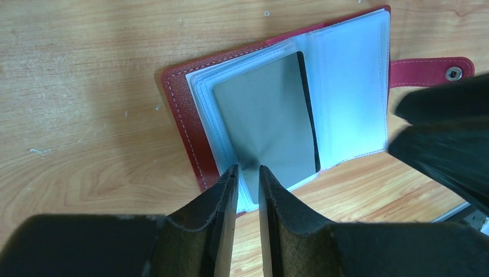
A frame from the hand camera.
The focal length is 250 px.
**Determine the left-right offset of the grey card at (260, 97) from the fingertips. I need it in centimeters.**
Taken left-right from the claw, the grey card is located 0.8 cm right.

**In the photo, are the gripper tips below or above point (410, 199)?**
The gripper tips appear above point (410, 199) in the photo.

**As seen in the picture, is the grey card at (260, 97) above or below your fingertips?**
In the picture, the grey card at (260, 97) is above the fingertips.

